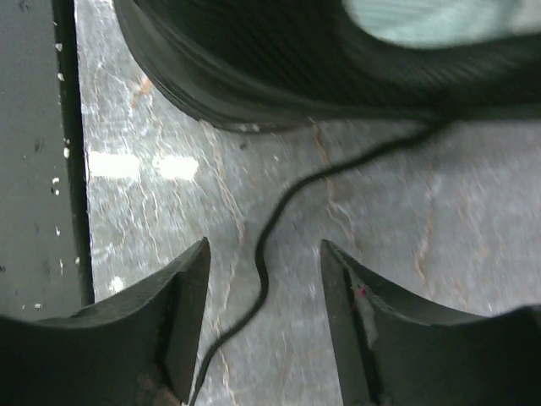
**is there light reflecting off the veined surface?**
yes, there is

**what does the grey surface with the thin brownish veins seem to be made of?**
marble or similar stone

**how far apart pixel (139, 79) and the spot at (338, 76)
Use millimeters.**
113

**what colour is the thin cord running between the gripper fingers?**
black

